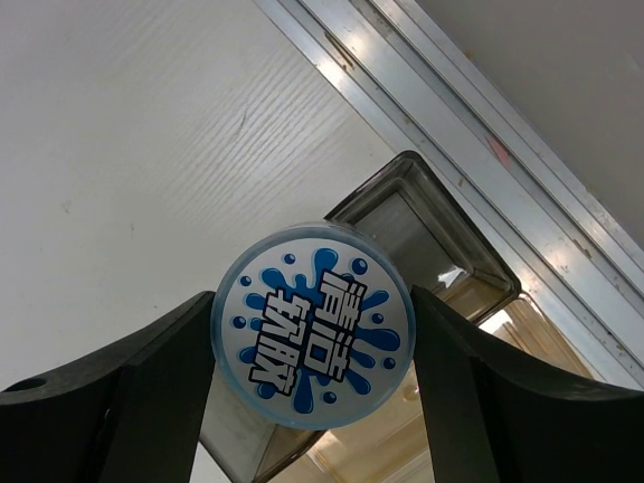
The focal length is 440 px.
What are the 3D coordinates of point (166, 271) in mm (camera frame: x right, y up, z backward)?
(-93, -18, -266)

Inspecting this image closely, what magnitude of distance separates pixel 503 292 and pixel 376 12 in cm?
18.6

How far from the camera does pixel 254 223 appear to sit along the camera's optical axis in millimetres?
262

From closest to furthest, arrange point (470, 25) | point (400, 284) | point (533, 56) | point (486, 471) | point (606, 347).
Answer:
point (486, 471) → point (400, 284) → point (533, 56) → point (470, 25) → point (606, 347)

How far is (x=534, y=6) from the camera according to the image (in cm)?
21.6

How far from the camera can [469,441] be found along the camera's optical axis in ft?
0.279

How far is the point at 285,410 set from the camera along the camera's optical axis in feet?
0.444

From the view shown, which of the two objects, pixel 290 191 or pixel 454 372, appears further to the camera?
pixel 290 191

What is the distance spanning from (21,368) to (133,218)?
11.9cm

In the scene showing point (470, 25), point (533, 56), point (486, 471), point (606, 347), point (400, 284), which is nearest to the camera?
point (486, 471)

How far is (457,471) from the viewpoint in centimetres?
9.4

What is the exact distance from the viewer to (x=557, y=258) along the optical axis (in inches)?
10.85

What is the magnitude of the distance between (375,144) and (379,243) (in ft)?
0.188

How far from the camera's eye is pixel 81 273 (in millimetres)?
268

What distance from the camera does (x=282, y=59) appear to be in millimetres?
252

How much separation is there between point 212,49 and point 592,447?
26.0 centimetres

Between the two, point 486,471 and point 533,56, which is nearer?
point 486,471

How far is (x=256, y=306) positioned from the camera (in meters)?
0.134

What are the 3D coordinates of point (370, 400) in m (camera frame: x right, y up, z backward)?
(0.015, -0.048, -0.134)

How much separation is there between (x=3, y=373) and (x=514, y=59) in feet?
1.195

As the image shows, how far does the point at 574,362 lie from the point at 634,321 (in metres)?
0.058

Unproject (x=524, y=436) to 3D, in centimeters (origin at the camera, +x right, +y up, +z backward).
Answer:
(2.8, -2.7, -6.0)

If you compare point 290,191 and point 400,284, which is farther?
point 290,191
